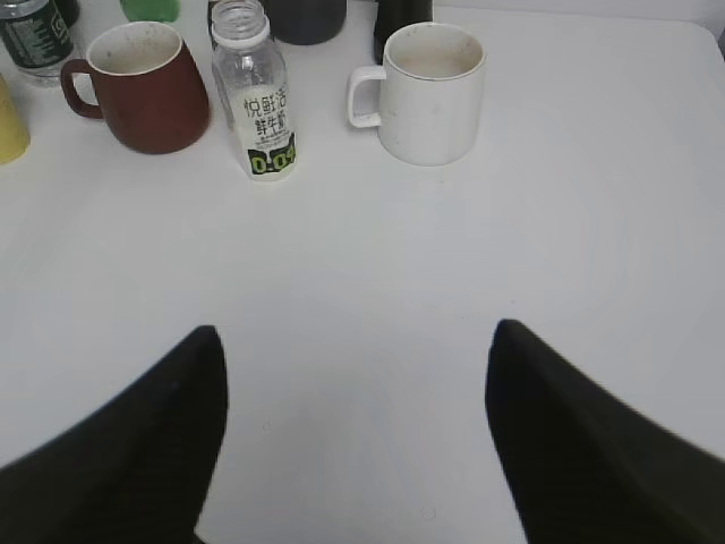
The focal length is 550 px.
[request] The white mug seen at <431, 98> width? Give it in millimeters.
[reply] Maybe 108 millimeters.
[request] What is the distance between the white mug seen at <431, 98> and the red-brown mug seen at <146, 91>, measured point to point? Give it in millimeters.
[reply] My estimate is 223 millimeters.
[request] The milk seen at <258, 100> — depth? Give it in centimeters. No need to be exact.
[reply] 40 centimeters or so.
